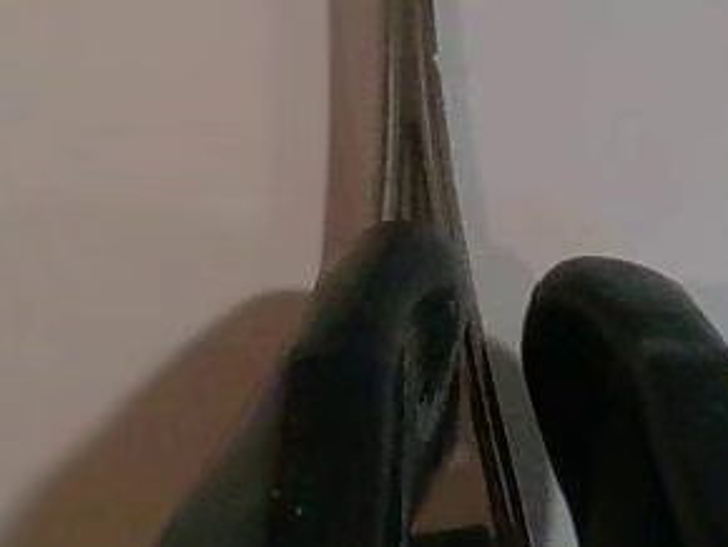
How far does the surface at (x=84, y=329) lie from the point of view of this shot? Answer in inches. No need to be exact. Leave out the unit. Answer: 4
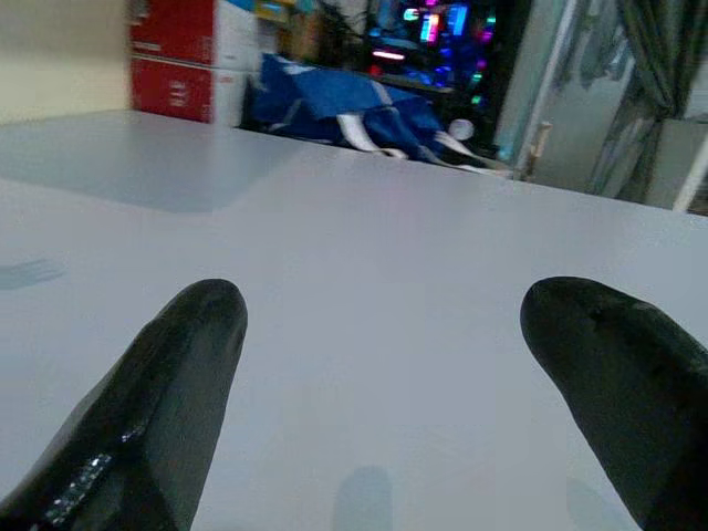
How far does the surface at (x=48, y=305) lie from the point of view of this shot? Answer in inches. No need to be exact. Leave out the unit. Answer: 10
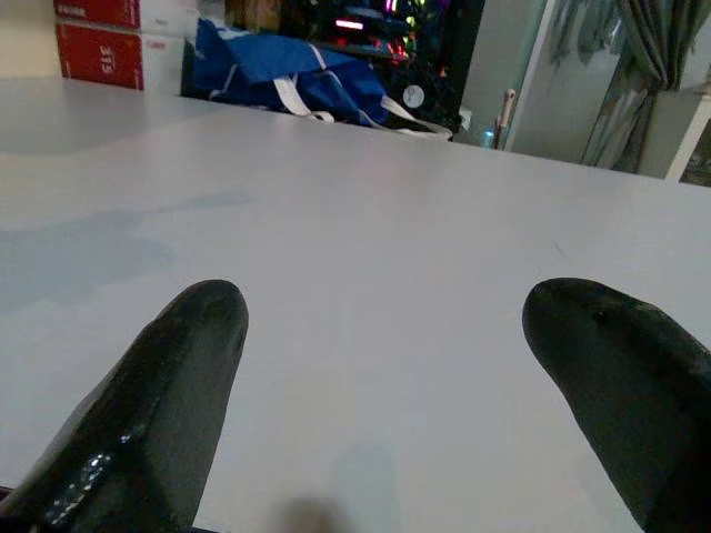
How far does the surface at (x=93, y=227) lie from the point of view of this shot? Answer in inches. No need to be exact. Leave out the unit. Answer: 11
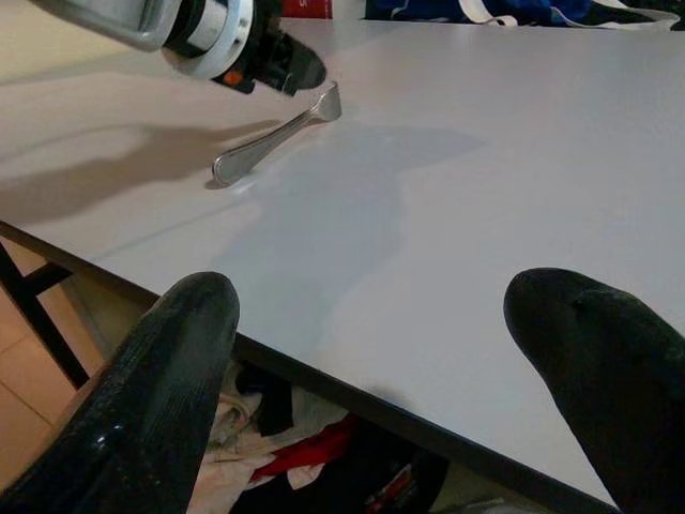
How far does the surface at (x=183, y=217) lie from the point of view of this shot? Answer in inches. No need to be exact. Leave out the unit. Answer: 11
